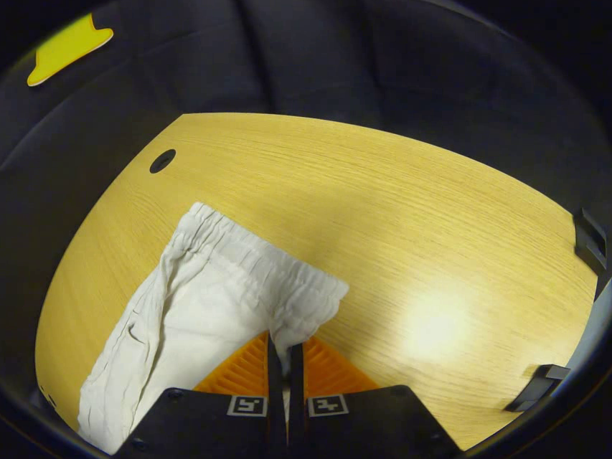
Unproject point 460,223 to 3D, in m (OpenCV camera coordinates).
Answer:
(0.133, -0.007, 0.164)

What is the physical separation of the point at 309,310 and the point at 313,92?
533 millimetres

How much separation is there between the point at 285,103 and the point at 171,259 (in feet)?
1.616

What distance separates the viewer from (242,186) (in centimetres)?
24.2

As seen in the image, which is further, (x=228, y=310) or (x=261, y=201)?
(x=261, y=201)

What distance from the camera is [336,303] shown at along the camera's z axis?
0.480ft

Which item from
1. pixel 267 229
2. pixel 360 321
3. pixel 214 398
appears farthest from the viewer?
pixel 267 229

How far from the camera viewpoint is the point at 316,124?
27.8 centimetres

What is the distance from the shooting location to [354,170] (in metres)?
0.222

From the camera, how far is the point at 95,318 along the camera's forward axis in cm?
18.0

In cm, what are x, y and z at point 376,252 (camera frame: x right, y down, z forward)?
(5.4, 2.0, 16.9)

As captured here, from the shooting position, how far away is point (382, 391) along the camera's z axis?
63 millimetres

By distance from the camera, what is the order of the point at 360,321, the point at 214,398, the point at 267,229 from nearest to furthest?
the point at 214,398
the point at 360,321
the point at 267,229

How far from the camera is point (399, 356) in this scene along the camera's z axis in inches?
4.74

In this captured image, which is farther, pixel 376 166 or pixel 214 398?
pixel 376 166

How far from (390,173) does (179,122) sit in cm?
45.8

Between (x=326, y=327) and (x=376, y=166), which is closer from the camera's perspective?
(x=326, y=327)

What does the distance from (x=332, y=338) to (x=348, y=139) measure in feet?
0.760

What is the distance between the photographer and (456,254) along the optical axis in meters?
0.151

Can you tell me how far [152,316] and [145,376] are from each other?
0.229ft

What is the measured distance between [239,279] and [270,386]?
10.7 cm

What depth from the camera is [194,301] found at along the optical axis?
0.543 feet

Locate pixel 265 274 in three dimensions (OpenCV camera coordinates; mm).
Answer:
(-30, 38, 166)
